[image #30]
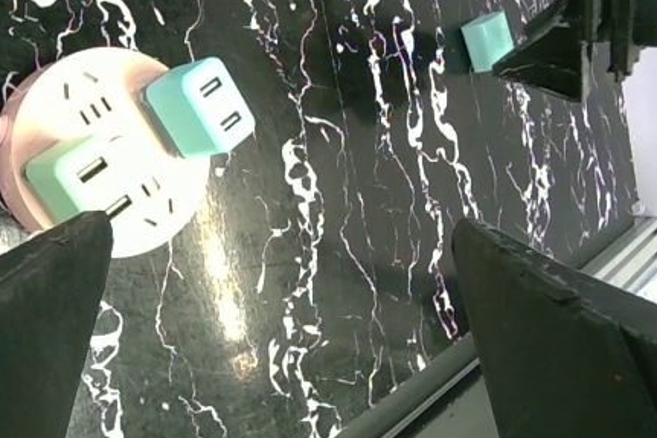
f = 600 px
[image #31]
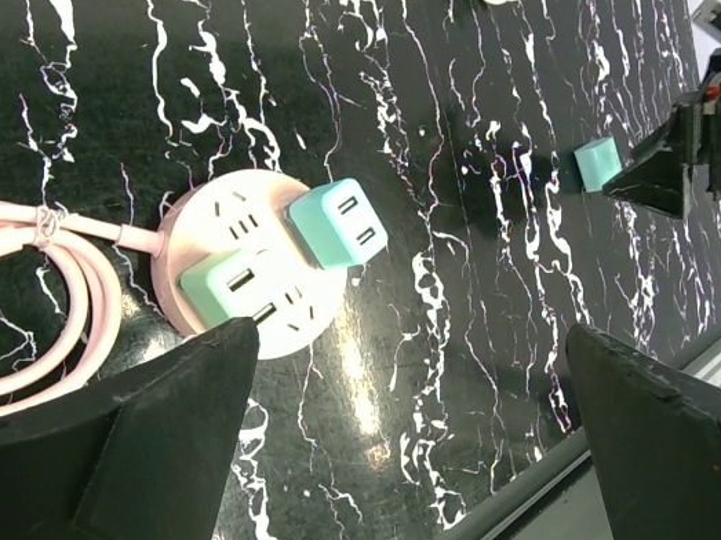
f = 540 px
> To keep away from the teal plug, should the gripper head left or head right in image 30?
Left.
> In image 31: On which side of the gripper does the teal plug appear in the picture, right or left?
Right.
